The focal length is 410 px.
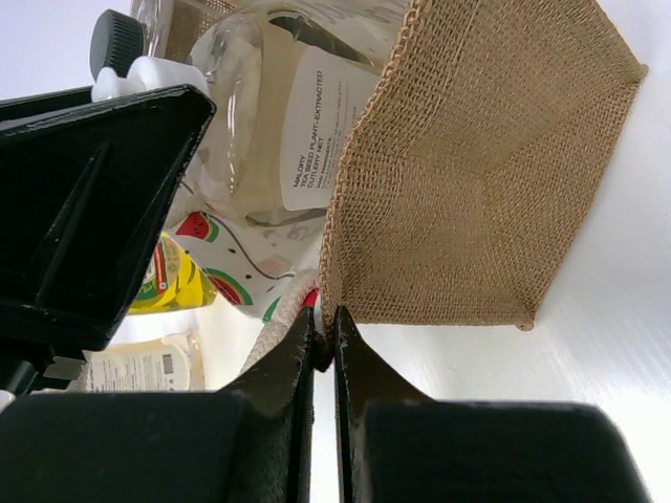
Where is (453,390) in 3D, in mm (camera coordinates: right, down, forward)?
(72, 83, 251)

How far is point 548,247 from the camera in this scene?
20.0 centimetres

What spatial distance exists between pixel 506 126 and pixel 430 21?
6.2 cm

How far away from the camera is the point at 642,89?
188 millimetres

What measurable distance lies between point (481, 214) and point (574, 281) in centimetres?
6.9

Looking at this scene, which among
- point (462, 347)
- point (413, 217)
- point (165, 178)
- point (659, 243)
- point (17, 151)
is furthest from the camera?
point (462, 347)

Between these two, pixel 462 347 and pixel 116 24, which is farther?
pixel 462 347

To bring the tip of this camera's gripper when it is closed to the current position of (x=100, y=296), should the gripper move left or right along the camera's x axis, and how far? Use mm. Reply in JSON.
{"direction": "left", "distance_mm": 67}

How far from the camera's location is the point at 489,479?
31mm

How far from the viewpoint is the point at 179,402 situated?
35 mm

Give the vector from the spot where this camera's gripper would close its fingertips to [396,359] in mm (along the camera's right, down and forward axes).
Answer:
(46, 52, 133)

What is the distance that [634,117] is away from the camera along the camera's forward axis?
18.9 centimetres

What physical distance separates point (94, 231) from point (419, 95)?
0.105 m

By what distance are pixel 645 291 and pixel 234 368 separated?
0.359 m

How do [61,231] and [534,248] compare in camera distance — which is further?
[534,248]

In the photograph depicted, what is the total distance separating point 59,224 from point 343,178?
8.2 cm

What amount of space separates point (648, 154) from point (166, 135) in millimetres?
205

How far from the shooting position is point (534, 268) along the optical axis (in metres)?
0.202

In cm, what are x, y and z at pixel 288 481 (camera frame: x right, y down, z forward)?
(-0.7, 3.4, 6.1)

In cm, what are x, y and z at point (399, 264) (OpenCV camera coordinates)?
(2.5, 0.4, 15.9)

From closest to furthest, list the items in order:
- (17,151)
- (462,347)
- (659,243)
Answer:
(17,151) < (659,243) < (462,347)

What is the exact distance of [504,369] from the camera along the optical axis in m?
0.229

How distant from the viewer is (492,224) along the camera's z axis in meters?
0.185

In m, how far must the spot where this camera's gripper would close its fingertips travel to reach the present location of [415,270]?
0.041

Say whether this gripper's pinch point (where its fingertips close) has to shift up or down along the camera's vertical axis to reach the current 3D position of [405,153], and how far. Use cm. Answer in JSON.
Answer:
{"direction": "up", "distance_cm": 5.4}

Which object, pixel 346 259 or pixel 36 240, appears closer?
pixel 36 240

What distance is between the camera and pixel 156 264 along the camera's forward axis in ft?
1.381
